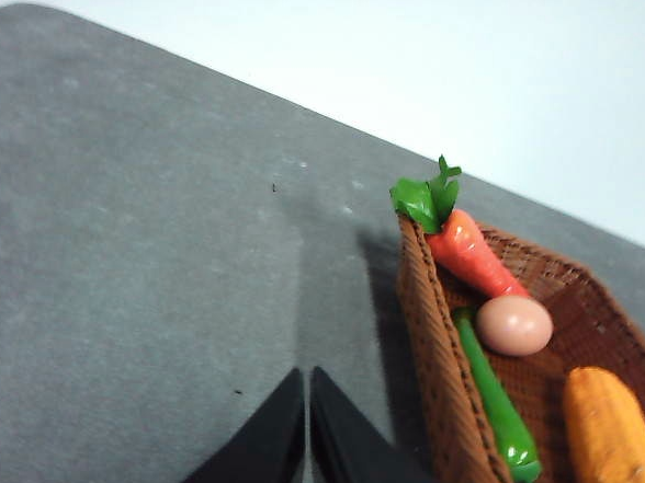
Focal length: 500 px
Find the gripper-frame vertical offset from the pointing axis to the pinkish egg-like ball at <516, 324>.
Down by 0.096 metres.
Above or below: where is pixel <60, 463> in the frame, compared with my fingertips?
Below.
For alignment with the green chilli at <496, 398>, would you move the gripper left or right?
Right.
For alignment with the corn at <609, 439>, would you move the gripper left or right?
Right.
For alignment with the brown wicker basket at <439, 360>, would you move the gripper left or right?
Right.
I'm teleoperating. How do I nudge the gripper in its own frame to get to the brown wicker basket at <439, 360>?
Right by 0.069 metres, down by 0.071 metres, forward by 0.125 metres.
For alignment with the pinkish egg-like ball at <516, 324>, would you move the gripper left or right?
Right.
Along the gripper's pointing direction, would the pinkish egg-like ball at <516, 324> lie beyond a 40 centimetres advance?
No.
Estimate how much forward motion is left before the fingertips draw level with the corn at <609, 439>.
About 0.121 metres.
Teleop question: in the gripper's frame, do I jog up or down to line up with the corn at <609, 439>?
Down.
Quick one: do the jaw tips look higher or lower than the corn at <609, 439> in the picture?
Higher.
